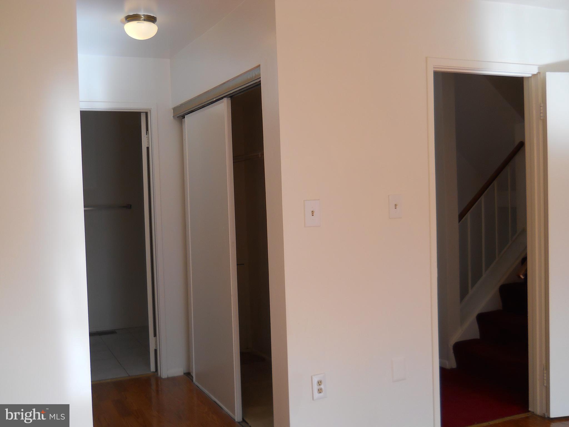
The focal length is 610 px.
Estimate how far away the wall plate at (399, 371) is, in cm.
325.3
